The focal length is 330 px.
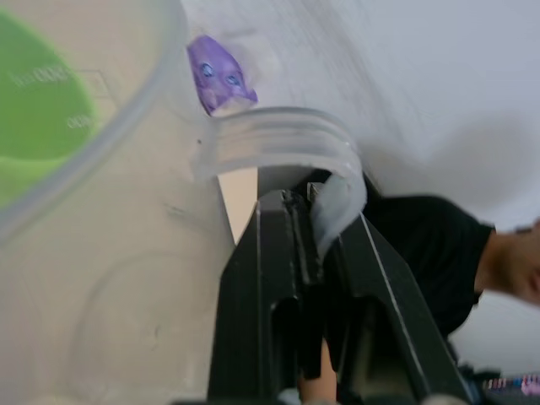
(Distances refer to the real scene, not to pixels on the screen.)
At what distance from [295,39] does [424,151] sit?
0.444m

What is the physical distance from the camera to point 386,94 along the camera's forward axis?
779 millimetres

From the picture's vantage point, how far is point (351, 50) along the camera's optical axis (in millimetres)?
716

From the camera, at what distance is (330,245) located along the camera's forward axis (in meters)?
0.067

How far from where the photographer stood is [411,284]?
2.40 inches

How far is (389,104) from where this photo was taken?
2.604 ft

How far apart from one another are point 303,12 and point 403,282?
736mm

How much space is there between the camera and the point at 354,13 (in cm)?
66.4

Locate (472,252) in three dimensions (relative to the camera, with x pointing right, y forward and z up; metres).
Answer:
(0.503, 0.811, -0.130)

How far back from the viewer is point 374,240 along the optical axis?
65 mm

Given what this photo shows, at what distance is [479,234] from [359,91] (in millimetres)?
468

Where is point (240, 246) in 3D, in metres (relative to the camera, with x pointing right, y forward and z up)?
(-0.005, 0.061, -0.009)

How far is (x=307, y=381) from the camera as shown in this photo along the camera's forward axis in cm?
6.7

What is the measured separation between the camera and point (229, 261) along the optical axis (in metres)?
0.061

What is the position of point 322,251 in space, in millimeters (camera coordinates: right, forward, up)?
(12, 75, -12)
